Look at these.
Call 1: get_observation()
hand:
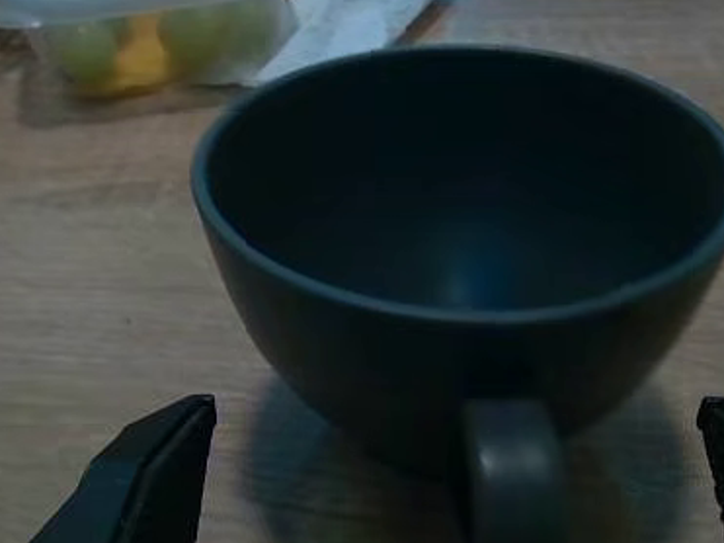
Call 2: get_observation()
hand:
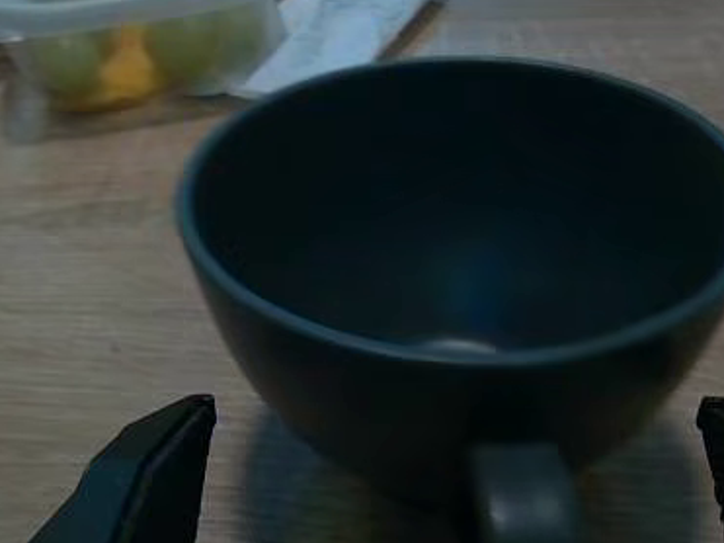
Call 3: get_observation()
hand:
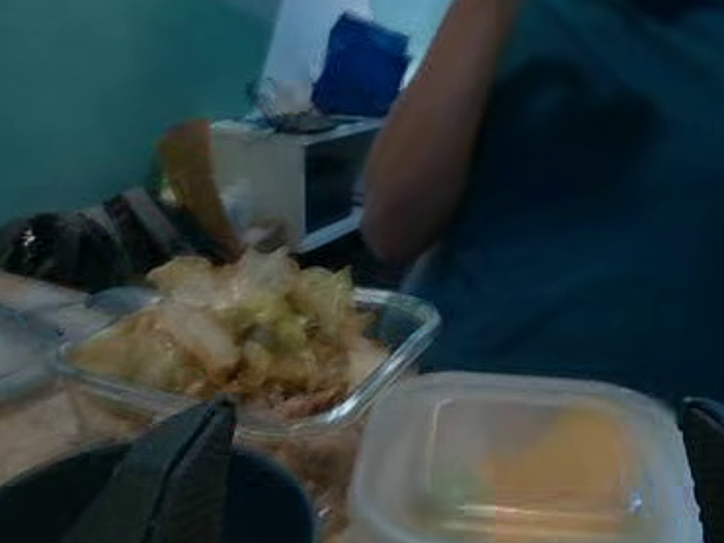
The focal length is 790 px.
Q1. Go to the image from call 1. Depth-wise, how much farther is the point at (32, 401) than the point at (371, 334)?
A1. Taking the point at (371, 334) as the reference, the point at (32, 401) is farther away by 82 mm.

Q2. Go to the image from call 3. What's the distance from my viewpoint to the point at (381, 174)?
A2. The point at (381, 174) lies at roughly 718 mm from the camera.

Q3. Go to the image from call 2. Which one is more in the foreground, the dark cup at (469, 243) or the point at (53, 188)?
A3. Depth-wise, of the dark cup at (469, 243) and the point at (53, 188), the nearer is the dark cup at (469, 243).

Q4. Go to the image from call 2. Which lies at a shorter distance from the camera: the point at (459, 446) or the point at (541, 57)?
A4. When the point at (459, 446) and the point at (541, 57) are compared by distance to the camera, the closer is the point at (459, 446).

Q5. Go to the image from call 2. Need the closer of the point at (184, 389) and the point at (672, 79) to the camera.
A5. Of the point at (184, 389) and the point at (672, 79), the camera is closer to the point at (184, 389).

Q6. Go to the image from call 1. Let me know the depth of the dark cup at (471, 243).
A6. Relative to the camera, the dark cup at (471, 243) sits at a depth of 192 mm.

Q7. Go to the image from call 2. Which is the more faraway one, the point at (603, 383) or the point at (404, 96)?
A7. Measured from the camera, the farther of the point at (603, 383) and the point at (404, 96) is the point at (404, 96).

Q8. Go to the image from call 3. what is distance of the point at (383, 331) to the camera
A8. Relative to the camera, the point at (383, 331) sits at a depth of 394 mm.

